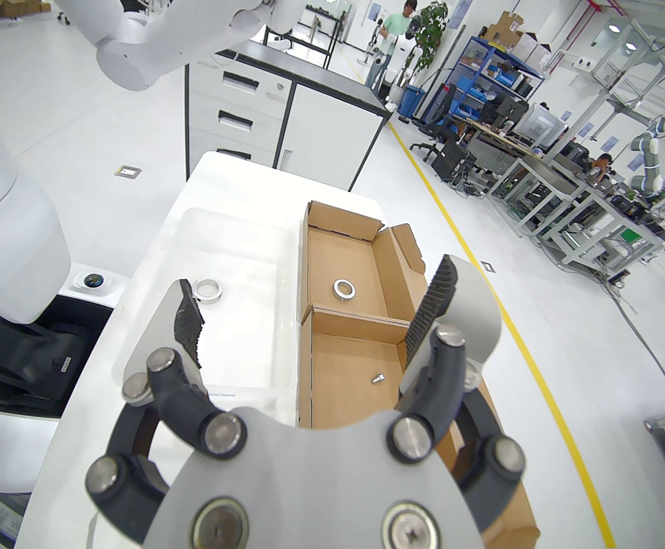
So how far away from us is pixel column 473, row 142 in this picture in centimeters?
Roughly 346 cm.

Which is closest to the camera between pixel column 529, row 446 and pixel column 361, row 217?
Pixel column 361, row 217.

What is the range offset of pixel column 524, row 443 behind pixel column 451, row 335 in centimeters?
Roughly 118 cm.

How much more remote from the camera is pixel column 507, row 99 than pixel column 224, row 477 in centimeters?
Roughly 325 cm.

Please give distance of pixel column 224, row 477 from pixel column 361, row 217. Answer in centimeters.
Roughly 66 cm.

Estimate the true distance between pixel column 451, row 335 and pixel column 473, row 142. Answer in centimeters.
Roughly 438 cm.

